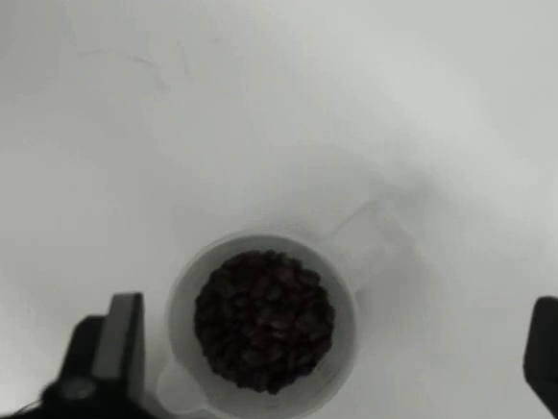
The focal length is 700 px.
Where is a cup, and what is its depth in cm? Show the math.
Pixel: (368, 241)
Opposite edges: (262, 230), (307, 413)
Apparent span = sqrt((307 - 262)^2 + (413 - 230)^2) = 188 px
Real span: about 9.7 cm
Depth = focal length * real span / apparent span = 700 * 9.7 / 188 = 36.1 cm
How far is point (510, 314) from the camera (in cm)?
37.7
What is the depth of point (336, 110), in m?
0.39
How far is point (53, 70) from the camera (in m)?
0.42
